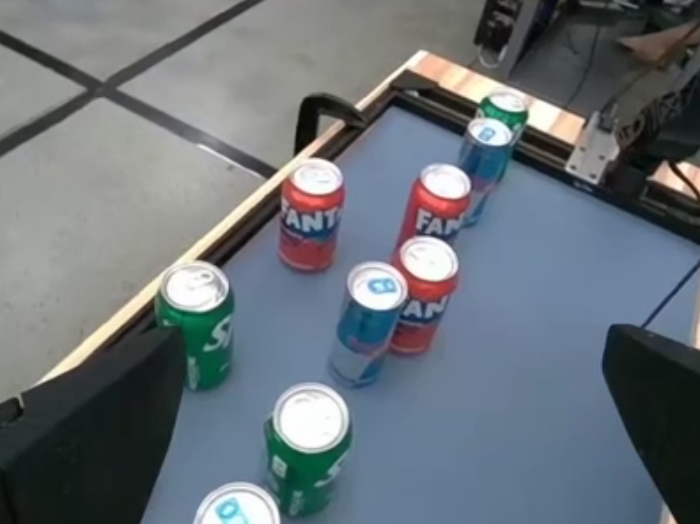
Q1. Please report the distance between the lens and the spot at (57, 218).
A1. Estimated at 1.72 m.

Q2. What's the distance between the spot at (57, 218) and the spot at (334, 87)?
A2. Around 1.20 m, point to point.

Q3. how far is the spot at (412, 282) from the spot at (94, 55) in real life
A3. Straight line: 2.22 m.

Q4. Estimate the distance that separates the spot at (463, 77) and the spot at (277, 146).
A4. About 1.19 m apart.

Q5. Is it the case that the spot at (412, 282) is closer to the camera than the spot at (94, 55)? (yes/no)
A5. Yes

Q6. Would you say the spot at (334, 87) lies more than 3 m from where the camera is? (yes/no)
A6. No

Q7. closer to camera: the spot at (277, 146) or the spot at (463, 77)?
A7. Closer: the spot at (463, 77)

